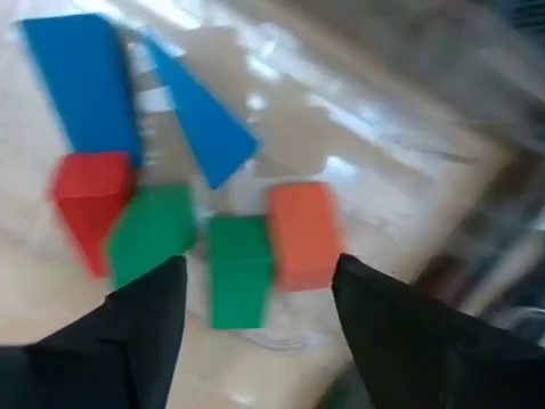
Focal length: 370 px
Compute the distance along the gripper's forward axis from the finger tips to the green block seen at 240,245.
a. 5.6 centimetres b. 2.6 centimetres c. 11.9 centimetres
a.
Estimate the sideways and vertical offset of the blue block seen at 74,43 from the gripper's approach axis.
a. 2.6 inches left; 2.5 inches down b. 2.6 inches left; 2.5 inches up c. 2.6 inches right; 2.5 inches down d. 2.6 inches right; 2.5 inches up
b.
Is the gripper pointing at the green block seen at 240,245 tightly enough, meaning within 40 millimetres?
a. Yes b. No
a.
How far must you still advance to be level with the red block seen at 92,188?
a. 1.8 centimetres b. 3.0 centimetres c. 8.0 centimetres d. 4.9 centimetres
d.
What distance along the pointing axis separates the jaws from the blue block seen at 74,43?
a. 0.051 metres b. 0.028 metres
a.
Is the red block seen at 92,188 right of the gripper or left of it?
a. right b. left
b.
